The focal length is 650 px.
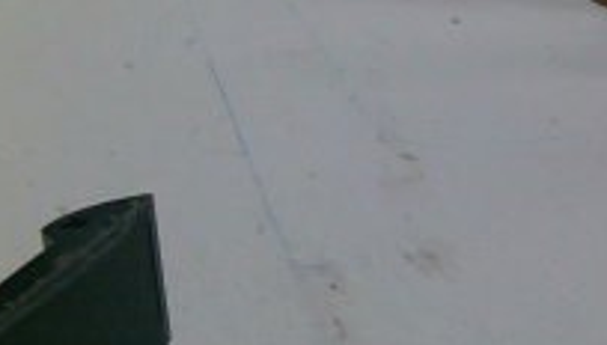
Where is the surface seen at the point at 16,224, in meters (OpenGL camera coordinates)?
(-0.081, -0.015, -0.200)

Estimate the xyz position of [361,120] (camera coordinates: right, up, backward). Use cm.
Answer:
(2.5, 2.1, -26.4)

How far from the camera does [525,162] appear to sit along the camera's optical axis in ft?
0.830

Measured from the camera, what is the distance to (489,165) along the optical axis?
0.816 ft

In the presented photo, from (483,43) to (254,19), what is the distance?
121mm

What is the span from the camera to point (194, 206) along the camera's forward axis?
21.4 cm

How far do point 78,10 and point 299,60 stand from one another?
0.331 feet

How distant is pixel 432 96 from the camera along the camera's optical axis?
0.939 ft

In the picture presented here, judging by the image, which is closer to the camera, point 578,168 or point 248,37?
point 578,168

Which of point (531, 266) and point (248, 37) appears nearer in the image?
point (531, 266)

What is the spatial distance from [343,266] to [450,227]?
0.044 meters

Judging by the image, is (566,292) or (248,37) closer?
(566,292)

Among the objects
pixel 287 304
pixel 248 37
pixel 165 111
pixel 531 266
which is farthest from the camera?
pixel 248 37

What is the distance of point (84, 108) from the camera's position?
0.816 feet

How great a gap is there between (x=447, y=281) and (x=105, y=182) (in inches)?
4.46

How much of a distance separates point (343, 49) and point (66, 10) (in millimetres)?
124

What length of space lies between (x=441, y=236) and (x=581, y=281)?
0.049 meters

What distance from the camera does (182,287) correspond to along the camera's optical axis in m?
0.187

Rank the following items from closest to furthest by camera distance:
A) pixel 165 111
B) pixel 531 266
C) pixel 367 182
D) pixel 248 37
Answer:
pixel 531 266, pixel 367 182, pixel 165 111, pixel 248 37

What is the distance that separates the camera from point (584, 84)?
31.4cm

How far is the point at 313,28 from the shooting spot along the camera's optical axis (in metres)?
0.324

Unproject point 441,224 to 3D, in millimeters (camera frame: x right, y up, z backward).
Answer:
(48, -18, -218)

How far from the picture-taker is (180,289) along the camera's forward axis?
0.609ft
